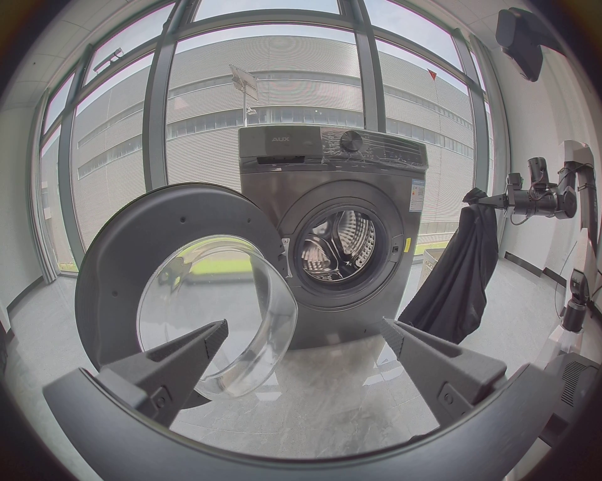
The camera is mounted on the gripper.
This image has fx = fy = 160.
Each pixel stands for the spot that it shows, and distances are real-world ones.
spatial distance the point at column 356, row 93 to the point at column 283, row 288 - 1306 mm
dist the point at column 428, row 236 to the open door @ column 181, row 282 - 1820 mm
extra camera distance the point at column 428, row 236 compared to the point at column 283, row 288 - 1015 mm
